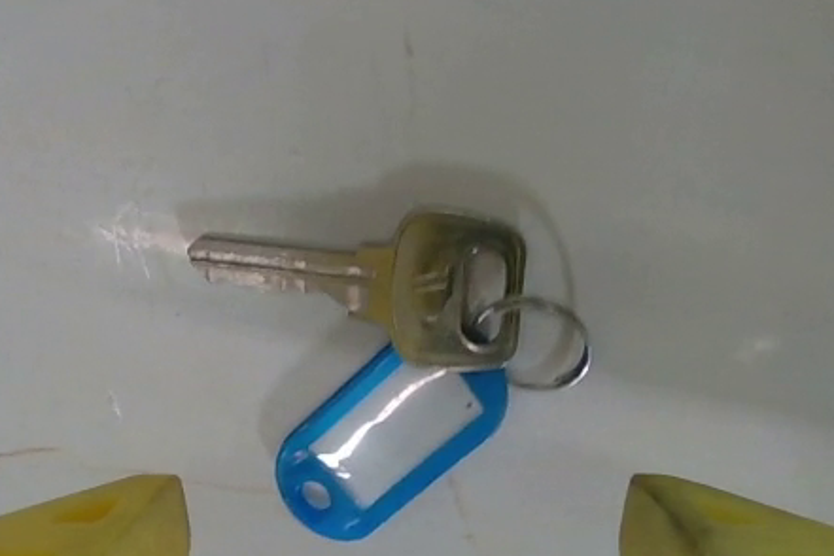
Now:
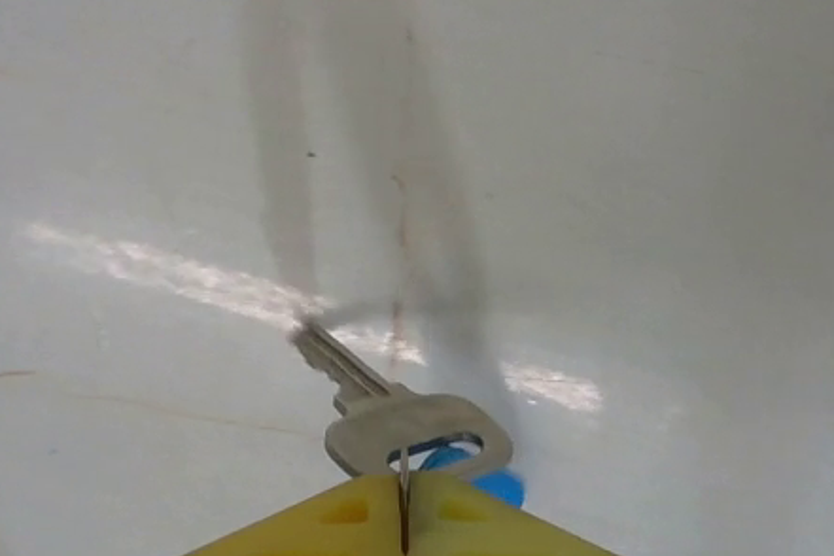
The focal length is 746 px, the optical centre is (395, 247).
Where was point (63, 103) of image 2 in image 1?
[35, 164]
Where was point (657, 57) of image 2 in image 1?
[725, 40]
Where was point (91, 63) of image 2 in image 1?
[57, 117]
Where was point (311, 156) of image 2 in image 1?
[312, 199]
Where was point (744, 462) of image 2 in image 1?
out of view
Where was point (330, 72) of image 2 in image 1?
[321, 101]
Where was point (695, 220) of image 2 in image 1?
[790, 237]
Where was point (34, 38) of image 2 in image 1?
out of view
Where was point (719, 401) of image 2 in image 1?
out of view
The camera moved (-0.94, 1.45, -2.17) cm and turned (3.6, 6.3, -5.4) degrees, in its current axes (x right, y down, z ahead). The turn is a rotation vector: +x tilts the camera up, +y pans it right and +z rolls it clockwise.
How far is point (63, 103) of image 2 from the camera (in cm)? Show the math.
Same point in image 1: (35, 164)
Lens distortion: small
With the camera's turn undone = (35, 164) rotated by (-3.6, -6.3, 5.4) degrees = (-61, 168)
Shift in x = -61 - 63 = -124 px
Pixels from centre = -61 - 395 = -456 px
Depth = (focal length * move right - pixels from centre * move ahead) / shift = (746 * (-0.94) - (-456) * (-2.17)) / (-124) = (-701.24 - 989.52) / (-124) = -1690.76 / (-124) = 13.6 cm
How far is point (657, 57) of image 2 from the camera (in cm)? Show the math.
Same point in image 1: (725, 40)
Lens distortion: small
With the camera's turn undone = (725, 40) rotated by (-3.6, -6.3, 5.4) degrees = (642, 123)
Shift in y = 123 - 57 = 66 px
Pixels from centre = 123 - 247 = -124 px
Depth = (focal length * move down - pixels from centre * move ahead) / shift = (746 * 1.45 - (-124) * (-2.17)) / 66 = (1081.7 - 269.08) / 66 = 812.62 / 66 = 12.3 cm
